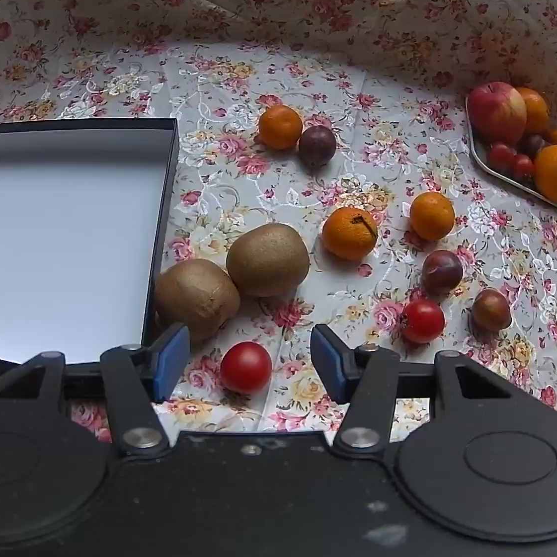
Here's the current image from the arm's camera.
In reality, the larger of the apple at pixel (x=497, y=111) and the red cherry tomato at pixel (x=246, y=367) is the apple.
Moving the red cherry tomato at pixel (x=246, y=367) over to the apple at pixel (x=497, y=111) requires a horizontal shift in the frame to the right.
The vertical direction in the picture that takes the red cherry tomato at pixel (x=246, y=367) to the apple at pixel (x=497, y=111) is up.
